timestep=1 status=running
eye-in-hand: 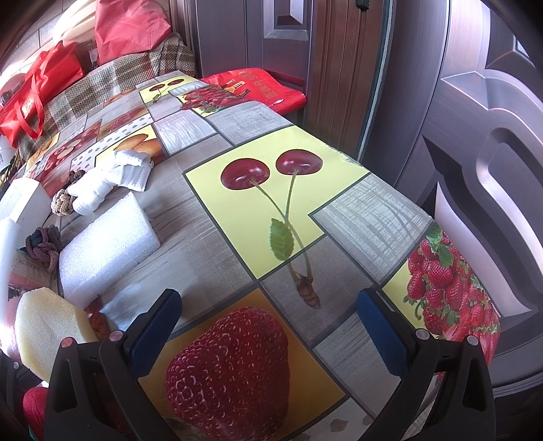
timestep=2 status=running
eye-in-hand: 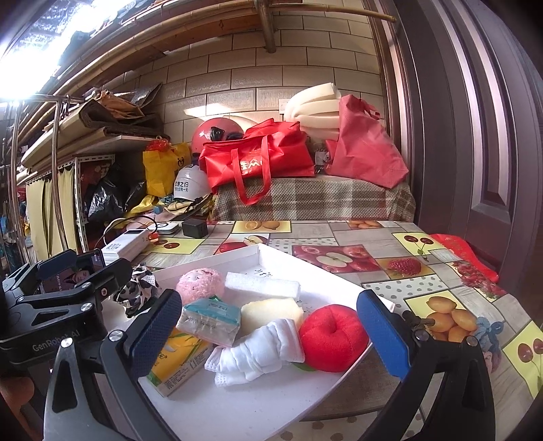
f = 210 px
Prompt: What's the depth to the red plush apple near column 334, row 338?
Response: Estimated at 14.9 cm.

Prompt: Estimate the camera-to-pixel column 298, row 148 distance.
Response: That's 68.2 cm.

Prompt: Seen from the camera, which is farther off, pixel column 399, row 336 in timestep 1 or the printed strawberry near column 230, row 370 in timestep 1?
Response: The printed strawberry near column 230, row 370 in timestep 1 is further.

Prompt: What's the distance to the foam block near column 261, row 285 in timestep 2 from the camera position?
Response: 24.1 cm from the camera.

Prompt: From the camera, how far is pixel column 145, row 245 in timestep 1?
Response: Estimated at 11.9 cm.

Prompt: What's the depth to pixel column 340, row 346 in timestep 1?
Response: About 9.4 cm from the camera.

